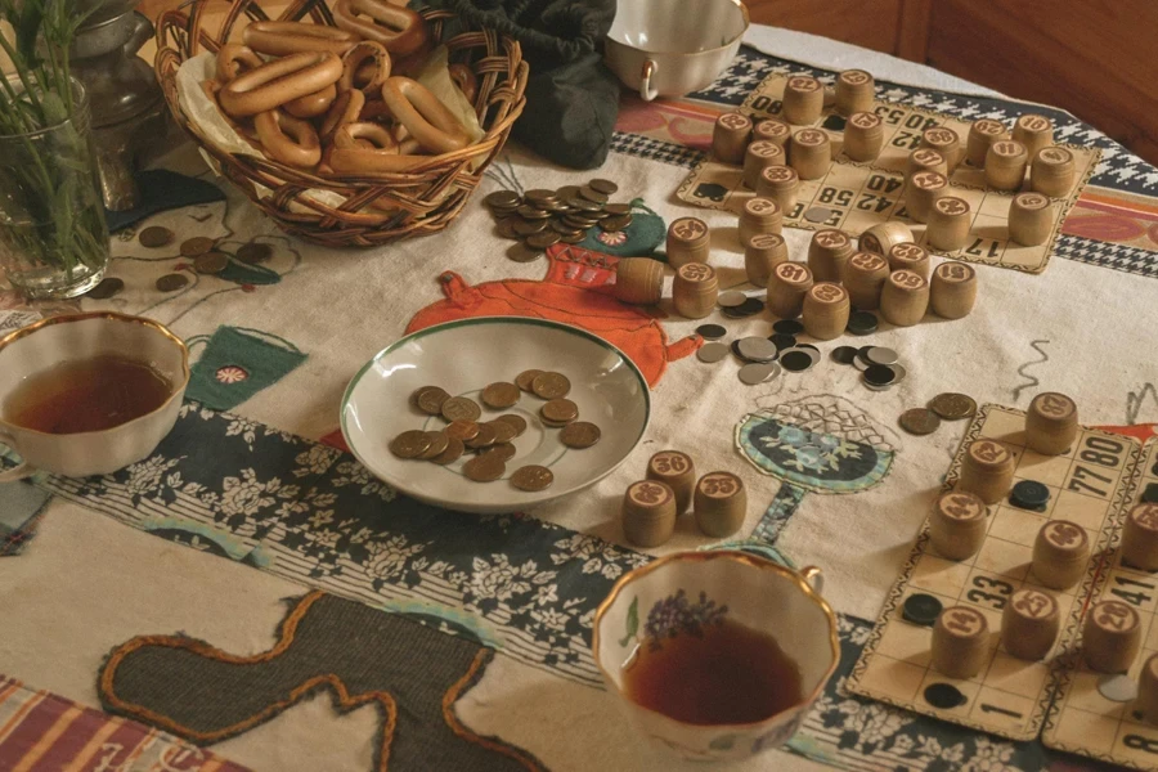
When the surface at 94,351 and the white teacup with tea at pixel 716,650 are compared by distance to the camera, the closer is the white teacup with tea at pixel 716,650.
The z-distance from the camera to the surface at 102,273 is 109.4 cm.
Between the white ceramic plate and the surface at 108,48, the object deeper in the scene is the surface at 108,48.
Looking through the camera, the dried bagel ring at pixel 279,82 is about 106.9 cm away.
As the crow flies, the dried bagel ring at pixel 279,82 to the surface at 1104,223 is 47.6 cm.
